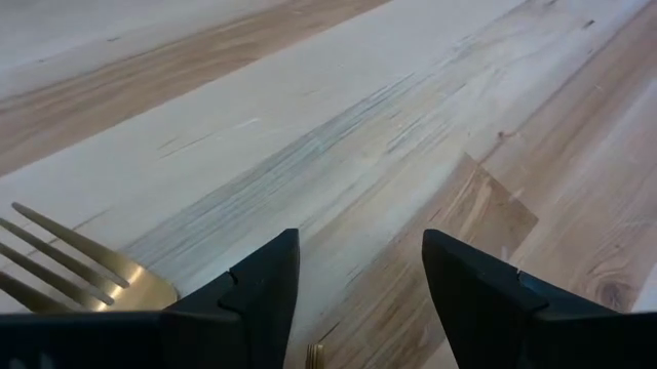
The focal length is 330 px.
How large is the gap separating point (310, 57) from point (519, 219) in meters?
0.11

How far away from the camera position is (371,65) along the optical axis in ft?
0.52

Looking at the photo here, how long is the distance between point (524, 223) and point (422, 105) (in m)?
0.07

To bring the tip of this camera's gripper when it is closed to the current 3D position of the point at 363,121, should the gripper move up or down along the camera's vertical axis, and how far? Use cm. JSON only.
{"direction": "up", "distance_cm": 4.7}

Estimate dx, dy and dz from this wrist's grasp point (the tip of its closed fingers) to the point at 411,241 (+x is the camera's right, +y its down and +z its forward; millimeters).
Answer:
(18, 0, 10)

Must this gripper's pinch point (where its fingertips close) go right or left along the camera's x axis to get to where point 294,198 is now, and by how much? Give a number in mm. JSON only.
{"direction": "left", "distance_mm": 24}

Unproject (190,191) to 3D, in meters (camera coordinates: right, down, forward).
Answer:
(-0.048, 0.001, 0.113)

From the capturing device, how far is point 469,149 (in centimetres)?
14.5

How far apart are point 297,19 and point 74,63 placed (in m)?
0.10

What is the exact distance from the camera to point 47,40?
13.0 centimetres

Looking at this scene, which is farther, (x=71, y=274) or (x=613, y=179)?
(x=613, y=179)

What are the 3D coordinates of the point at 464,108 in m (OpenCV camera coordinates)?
(0.063, -0.038, 0.156)

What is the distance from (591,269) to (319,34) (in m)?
0.15

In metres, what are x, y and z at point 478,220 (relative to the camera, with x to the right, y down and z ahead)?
(0.057, 0.013, 0.129)

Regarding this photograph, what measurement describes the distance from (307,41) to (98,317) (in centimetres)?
14.9

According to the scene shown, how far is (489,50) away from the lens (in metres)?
0.18

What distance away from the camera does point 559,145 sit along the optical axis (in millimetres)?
157

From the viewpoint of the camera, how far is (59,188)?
0.345ft

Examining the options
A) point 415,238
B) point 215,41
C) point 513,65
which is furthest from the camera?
point 513,65

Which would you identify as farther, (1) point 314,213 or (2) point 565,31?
(2) point 565,31

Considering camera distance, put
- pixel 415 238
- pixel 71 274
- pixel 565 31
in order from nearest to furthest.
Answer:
pixel 71 274, pixel 415 238, pixel 565 31

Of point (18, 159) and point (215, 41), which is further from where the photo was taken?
point (215, 41)

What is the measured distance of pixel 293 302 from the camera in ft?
0.31

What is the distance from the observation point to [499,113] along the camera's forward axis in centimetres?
15.9

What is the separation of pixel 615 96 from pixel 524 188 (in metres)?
0.10

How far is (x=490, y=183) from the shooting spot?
139mm

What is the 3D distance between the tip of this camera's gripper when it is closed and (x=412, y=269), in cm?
2.1
